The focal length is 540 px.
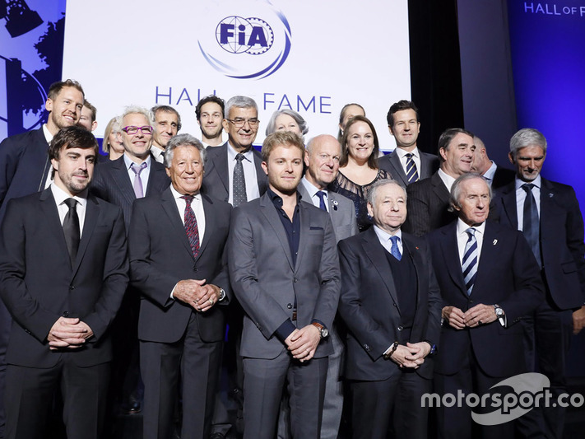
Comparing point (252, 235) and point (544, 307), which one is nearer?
point (252, 235)

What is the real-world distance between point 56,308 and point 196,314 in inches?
25.6

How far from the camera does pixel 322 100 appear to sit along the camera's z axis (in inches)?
193

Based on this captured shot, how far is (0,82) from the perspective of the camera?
4849mm

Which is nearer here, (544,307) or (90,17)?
(544,307)

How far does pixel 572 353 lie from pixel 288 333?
140 inches

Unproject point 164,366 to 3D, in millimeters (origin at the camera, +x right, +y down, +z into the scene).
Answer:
(-626, 719, 2634)

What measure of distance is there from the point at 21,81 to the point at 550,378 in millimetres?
4915

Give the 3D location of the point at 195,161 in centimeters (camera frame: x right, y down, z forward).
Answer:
(-52, -31, 286)

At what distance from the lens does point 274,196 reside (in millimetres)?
2720

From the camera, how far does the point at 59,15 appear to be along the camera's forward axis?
4899 millimetres

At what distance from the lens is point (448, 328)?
290cm

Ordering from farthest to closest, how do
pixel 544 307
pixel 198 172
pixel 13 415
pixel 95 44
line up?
pixel 95 44
pixel 544 307
pixel 198 172
pixel 13 415

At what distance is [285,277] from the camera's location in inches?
101

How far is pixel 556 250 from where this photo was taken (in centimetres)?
352

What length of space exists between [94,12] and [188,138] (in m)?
2.43

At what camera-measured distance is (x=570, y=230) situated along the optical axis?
3601 millimetres

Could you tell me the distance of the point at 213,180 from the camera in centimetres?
347

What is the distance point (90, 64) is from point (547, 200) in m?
3.74

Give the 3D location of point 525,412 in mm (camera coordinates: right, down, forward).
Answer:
(1320, 1092, 3056)

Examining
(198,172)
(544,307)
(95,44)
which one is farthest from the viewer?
(95,44)

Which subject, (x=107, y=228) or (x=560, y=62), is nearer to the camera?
(x=107, y=228)

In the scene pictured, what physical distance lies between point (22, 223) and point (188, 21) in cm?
297
